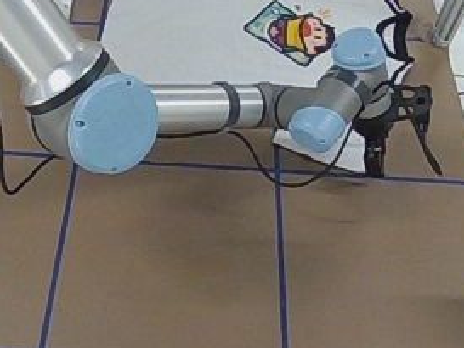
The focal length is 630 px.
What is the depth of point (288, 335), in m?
1.044
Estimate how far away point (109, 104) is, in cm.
69.8
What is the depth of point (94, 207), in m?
1.185
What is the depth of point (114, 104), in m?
0.702
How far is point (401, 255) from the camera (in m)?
1.129
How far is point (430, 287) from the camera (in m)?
1.090
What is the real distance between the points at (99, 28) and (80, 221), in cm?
53.0
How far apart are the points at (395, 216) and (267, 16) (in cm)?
58.3
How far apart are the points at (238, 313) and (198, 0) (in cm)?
80.7
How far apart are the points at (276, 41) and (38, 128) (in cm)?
86.8
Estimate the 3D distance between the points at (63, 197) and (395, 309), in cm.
62.6
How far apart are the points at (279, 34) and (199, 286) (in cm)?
66.6
